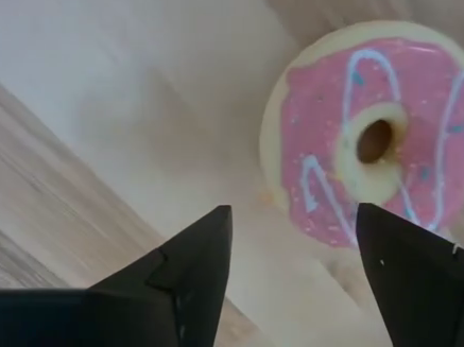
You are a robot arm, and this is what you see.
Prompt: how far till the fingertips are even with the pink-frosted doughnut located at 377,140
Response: 0.033 m

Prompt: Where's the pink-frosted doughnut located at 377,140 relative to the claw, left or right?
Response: right

